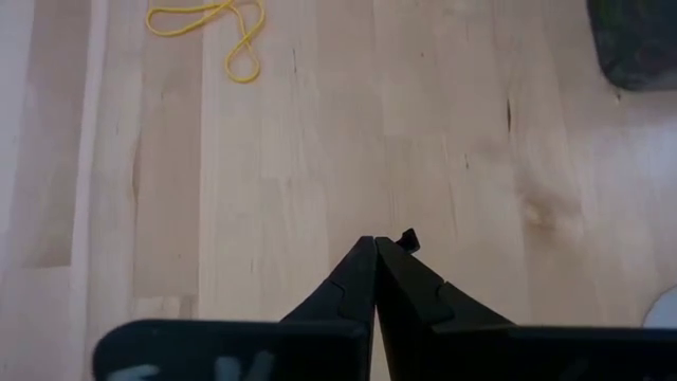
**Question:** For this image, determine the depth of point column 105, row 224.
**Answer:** 251 millimeters

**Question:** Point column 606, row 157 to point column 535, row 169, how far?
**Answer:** 55 millimeters

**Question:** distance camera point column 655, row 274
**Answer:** 238 millimeters

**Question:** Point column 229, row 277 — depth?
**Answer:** 243 millimeters

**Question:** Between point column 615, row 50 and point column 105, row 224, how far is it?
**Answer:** 400 millimeters

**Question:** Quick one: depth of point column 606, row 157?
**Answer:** 254 millimeters

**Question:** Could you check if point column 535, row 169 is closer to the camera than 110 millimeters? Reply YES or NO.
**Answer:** NO

